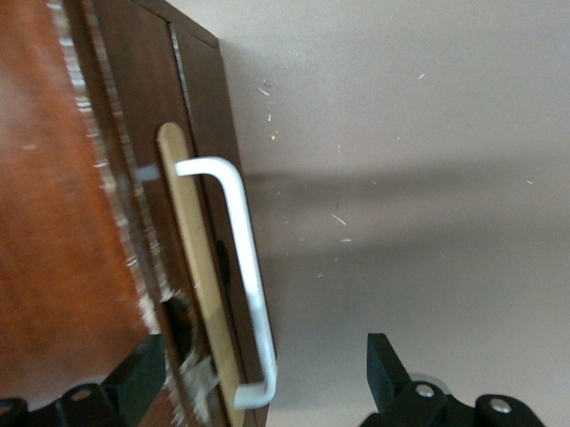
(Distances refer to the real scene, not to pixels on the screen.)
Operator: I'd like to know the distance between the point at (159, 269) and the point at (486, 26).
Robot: 0.316 meters
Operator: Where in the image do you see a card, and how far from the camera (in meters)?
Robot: I don't see a card.
